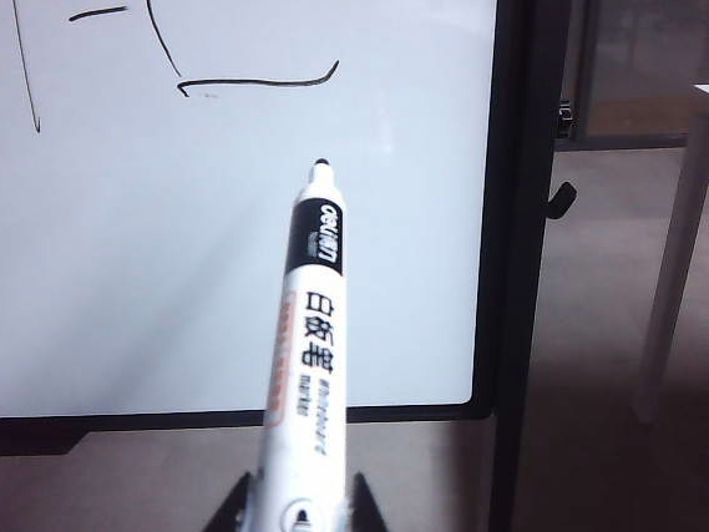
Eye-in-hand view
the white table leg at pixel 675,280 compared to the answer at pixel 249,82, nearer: the answer
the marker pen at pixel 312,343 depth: 4.5 inches
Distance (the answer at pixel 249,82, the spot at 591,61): 107.5 inches
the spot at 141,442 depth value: 56.1 inches
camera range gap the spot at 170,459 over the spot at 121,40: 41.3 inches
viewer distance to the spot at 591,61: 104.6 inches
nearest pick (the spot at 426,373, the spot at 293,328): the spot at 293,328
